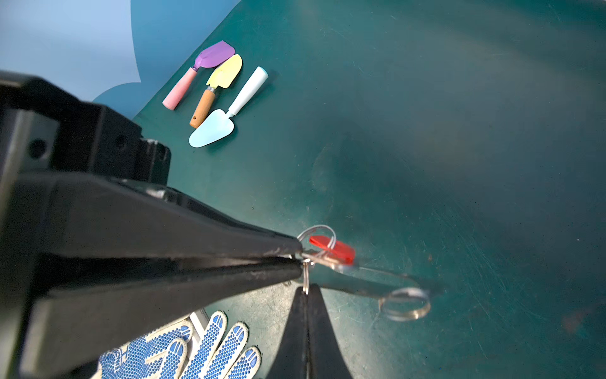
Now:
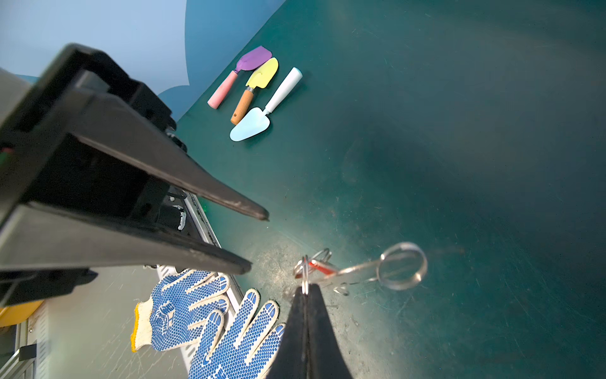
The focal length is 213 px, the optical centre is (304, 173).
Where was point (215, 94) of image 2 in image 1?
[172, 93]
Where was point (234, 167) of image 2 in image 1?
[195, 176]
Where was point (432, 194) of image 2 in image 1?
[400, 201]
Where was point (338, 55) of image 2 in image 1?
[305, 55]
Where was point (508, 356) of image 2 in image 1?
[473, 360]
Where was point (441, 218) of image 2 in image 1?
[409, 225]
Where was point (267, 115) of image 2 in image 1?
[231, 118]
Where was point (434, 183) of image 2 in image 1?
[403, 190]
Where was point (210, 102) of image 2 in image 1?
[166, 103]
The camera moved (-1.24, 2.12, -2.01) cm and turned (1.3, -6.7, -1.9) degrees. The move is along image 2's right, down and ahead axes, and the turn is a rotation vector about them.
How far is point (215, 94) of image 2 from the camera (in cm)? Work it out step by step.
In image 1: (172, 93)
Lens distortion: small
With the camera's turn undone = (172, 93) rotated by (-1.3, 6.7, 1.9) degrees = (208, 99)
Shift in x = 208 - 215 = -7 px, too small to triangulate
Depth by eye: about 54.7 cm
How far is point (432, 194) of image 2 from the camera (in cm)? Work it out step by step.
In image 1: (400, 201)
Lens distortion: small
With the camera's turn undone = (400, 201) rotated by (-1.3, 6.7, 1.9) degrees = (431, 212)
Shift in y = 212 - 194 = 18 px
Pixels from centre = 212 - 173 = 39 px
Depth = (focal length * move down - pixels from centre * move ahead) / shift = (213 * 2.12 - 39 * (-2.01)) / 18 = (451.56 - (-78.39)) / 18 = 529.95 / 18 = 29.4 cm
